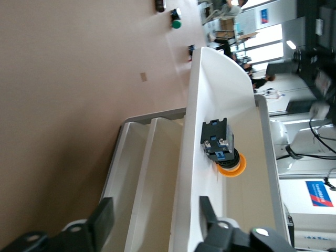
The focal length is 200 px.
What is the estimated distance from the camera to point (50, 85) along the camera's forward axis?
29.7 cm

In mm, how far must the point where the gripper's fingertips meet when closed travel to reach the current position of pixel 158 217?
209

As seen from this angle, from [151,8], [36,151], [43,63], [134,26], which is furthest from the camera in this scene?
[151,8]

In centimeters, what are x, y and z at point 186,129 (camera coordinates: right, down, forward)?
(1.7, 0.2, 19.9)

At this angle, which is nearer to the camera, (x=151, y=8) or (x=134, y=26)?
(x=134, y=26)

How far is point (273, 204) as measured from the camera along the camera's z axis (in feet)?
0.80

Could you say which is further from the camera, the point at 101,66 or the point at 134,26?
the point at 134,26

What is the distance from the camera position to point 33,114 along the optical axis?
268mm

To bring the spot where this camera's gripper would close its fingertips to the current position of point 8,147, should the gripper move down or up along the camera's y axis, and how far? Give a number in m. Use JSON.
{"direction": "up", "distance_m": 0.039}

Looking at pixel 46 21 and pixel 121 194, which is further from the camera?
pixel 121 194

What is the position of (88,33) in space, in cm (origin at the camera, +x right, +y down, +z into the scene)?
(-15.4, -18.0, 38.2)

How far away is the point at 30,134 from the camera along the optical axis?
0.860ft

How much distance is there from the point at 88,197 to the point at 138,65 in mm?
356

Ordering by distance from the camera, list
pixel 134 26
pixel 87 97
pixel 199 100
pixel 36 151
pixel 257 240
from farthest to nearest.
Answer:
pixel 134 26, pixel 87 97, pixel 36 151, pixel 199 100, pixel 257 240

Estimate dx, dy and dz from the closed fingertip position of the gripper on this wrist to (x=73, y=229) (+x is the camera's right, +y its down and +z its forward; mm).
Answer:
(-43, -7, -53)

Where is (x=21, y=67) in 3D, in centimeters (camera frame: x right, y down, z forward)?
(-19.2, -7.9, 26.2)

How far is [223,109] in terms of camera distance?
34.6cm

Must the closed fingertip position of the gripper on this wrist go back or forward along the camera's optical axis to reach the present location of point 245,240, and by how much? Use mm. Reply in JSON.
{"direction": "back", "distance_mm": 59}

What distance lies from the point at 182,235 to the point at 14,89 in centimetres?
26.0

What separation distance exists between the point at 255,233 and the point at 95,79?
1.203ft

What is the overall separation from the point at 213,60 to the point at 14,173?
288mm

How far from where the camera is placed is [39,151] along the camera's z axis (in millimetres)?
270

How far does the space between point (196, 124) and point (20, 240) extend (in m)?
0.15

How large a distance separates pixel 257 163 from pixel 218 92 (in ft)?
0.39

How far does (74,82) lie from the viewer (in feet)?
1.11

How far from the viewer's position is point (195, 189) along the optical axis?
7.43 inches

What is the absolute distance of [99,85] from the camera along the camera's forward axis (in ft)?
1.29
